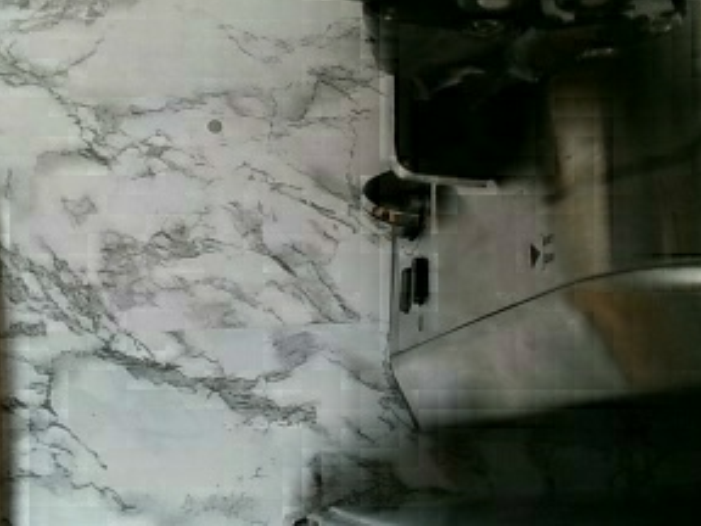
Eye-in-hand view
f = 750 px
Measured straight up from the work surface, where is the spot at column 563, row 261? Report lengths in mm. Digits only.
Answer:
151
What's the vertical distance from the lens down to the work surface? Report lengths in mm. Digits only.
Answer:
297
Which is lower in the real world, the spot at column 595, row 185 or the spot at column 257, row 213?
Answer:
spot at column 257, row 213
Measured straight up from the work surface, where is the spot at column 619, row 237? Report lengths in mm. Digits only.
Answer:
162
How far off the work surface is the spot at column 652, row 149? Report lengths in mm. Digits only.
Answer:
169
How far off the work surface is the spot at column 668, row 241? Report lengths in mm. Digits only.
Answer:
169
